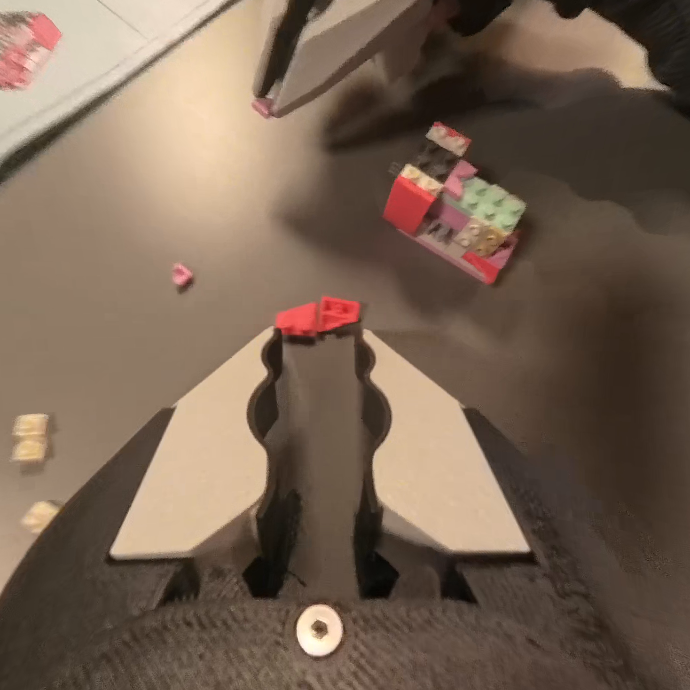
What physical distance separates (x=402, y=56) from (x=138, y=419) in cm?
18.6

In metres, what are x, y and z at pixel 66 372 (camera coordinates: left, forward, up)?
(0.110, 0.142, -0.011)

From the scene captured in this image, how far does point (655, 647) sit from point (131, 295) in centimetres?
25.6

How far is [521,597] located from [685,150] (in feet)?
0.934

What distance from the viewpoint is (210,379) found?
0.337 feet

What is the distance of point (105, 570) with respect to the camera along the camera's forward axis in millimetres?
56

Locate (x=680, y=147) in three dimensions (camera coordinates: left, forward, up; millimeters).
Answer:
(-189, 236, 110)

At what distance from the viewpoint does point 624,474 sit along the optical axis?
0.559 ft

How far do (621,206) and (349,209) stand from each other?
147 millimetres

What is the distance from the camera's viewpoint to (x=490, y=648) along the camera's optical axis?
1.84 inches

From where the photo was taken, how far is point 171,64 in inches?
7.54

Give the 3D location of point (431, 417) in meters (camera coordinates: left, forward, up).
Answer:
(-0.021, 0.093, -0.018)

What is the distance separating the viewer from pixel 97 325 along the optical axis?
14.9 centimetres

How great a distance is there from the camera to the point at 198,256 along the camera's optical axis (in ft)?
0.542

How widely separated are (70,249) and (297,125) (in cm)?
12.0

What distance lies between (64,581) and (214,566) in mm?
22

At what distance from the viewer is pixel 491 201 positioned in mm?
160

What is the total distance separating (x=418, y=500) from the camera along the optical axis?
7.1cm
